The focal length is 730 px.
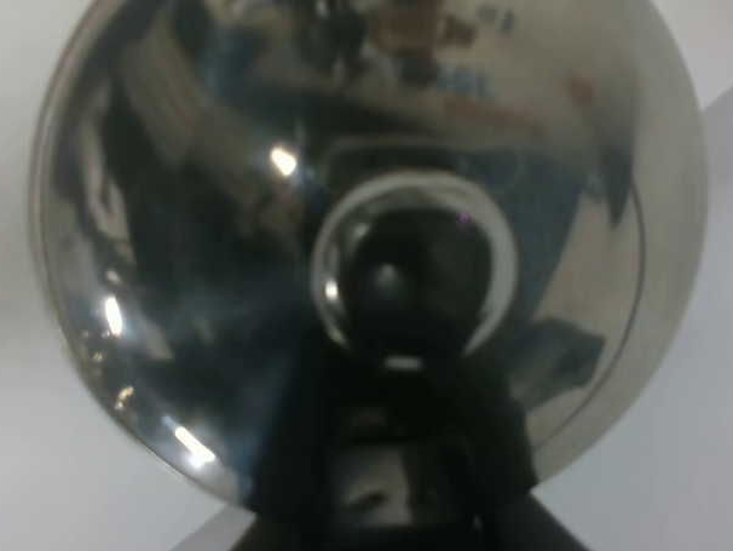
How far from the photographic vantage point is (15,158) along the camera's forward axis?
20.0 centimetres

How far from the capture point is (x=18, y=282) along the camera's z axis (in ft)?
0.771

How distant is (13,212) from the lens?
0.214 meters

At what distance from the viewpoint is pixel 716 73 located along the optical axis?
0.302 m

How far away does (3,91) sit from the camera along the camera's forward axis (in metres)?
0.183

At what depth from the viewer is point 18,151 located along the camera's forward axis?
19.9cm

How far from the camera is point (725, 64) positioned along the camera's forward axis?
11.81 inches
